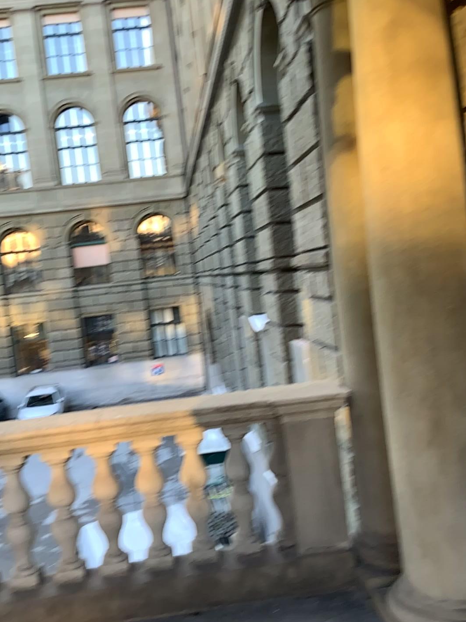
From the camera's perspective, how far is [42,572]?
3498mm

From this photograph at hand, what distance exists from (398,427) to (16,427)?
6.05ft

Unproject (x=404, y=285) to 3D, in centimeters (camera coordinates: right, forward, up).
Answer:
(68, 279, 10)

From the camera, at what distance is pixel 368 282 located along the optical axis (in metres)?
3.13

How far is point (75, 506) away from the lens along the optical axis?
11.5 feet

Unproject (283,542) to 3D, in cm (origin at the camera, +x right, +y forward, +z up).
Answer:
(25, 356, -117)

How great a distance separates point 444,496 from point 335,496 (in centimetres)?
82

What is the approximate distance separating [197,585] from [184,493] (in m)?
0.45

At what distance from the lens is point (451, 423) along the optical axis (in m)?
2.83

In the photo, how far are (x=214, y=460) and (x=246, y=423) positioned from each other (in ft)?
0.84

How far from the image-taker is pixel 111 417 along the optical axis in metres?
3.48

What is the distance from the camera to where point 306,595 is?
11.4 ft

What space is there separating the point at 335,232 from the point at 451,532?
1499 mm

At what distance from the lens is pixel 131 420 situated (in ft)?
11.3

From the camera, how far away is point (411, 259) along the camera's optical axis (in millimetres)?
2778

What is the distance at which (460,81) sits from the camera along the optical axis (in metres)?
3.26

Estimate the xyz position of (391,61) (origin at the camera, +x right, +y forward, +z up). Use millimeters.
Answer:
(627, 2761, 985)

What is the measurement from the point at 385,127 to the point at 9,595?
2.82 metres
